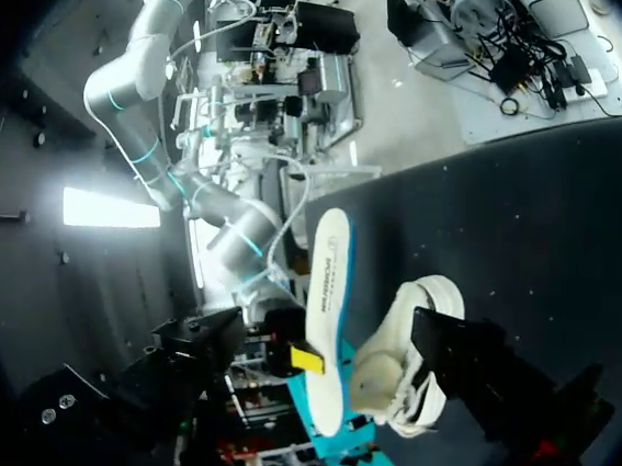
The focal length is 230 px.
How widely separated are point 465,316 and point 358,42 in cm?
217.2

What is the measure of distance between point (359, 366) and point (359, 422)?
31.5 centimetres

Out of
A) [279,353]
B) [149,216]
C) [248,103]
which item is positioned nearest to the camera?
[279,353]

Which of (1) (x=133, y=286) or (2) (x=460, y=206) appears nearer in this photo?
(2) (x=460, y=206)

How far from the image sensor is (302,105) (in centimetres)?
215.9

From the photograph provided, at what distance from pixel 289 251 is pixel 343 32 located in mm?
1857

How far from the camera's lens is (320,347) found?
20.8 centimetres

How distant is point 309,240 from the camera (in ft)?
2.48

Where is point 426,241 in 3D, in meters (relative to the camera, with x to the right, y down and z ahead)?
(0.141, 0.011, 0.260)

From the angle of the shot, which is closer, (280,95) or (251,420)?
(280,95)

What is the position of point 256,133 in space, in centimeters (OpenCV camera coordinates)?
(-95.2, -168.9, 362.1)

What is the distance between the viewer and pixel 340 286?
180 mm

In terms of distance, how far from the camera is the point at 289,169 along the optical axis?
1369 millimetres

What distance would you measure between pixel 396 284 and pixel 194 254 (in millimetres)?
5839

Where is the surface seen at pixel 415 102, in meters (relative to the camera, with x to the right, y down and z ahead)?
(0.590, -0.758, 1.088)

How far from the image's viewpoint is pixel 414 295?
22.3 cm

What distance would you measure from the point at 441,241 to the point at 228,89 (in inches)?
80.91

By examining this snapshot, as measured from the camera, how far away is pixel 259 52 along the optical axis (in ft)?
5.37

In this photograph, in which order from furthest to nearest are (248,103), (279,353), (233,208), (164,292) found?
(164,292) > (248,103) > (233,208) > (279,353)

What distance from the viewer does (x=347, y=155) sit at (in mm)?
1996

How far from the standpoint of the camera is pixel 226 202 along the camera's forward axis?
0.47m

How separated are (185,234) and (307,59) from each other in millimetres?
5165

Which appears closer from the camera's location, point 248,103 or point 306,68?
point 306,68
